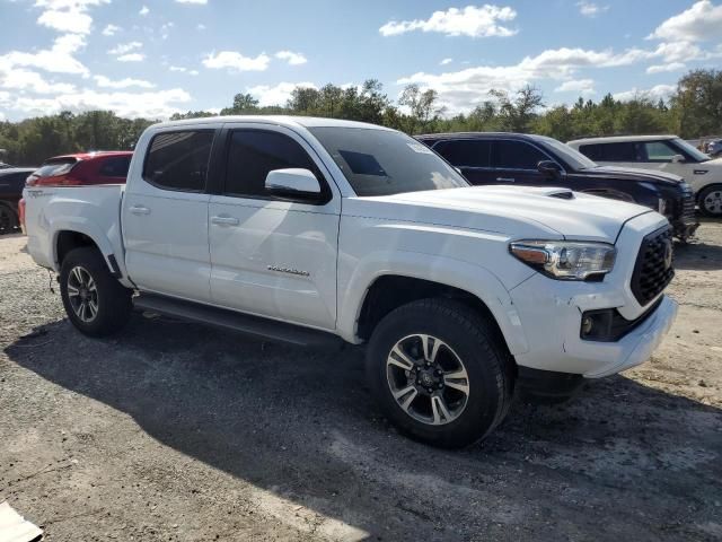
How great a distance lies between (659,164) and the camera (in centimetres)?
1212

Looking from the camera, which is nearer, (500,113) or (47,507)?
(47,507)

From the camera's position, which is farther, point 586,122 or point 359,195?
point 586,122

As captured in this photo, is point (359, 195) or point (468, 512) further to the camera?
point (359, 195)

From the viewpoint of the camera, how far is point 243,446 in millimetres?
3492

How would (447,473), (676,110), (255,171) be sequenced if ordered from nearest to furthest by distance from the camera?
1. (447,473)
2. (255,171)
3. (676,110)

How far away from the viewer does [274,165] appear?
159 inches

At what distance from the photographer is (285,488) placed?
3.05 m

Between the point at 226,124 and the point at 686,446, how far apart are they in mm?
3726

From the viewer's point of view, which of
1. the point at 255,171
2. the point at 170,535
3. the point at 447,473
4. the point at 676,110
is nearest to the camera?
the point at 170,535

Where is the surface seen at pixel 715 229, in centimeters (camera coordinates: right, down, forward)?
(688, -80, 1136)

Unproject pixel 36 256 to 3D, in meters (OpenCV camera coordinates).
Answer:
(-3.16, -0.14, 5.71)

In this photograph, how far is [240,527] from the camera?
8.97 feet

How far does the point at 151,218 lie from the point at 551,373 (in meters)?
3.21

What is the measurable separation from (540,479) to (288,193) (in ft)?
7.15

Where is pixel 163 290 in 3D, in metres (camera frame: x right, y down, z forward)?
(-1.61, 0.16, 4.75)

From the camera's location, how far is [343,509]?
9.36ft

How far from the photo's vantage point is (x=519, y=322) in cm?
296

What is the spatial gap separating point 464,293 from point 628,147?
1050cm

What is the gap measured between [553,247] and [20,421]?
3.49 metres

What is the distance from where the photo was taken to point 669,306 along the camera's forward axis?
3615 millimetres

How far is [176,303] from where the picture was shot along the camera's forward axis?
15.4 ft

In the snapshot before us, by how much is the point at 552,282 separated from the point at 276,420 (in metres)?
1.98
